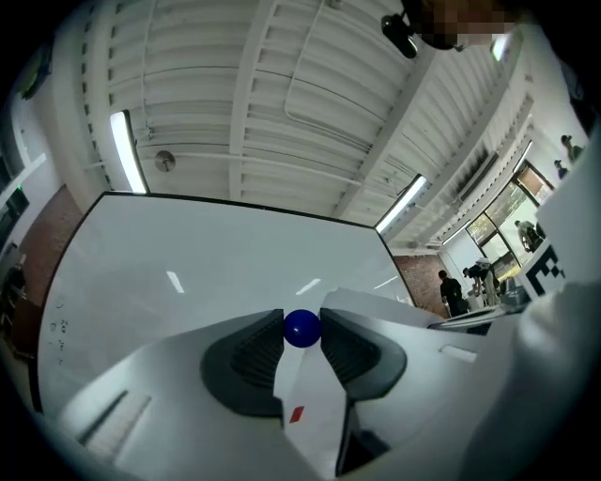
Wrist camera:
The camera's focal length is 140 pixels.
Depth estimate for the surface at [357, 183], please. Give it in meters. 1.56 meters
So how far away from us is the surface at [298, 178] in this picture (meters)? 1.66 meters
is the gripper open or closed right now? it's mostly closed, with its fingers nearly together around a small blue ball.
If you stretched a string from the surface at [242, 157] straight to the small blue ball-shaped magnet at [302, 328], how long would it be (meters)? 1.43 meters
the small blue ball-shaped magnet at [302, 328] vs the surface at [393, 196], which is further away the surface at [393, 196]
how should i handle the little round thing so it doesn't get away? keep a steady, centered grip on it, since it's round and could roll off if it's dropped.
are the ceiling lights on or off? the ceiling lights are on.
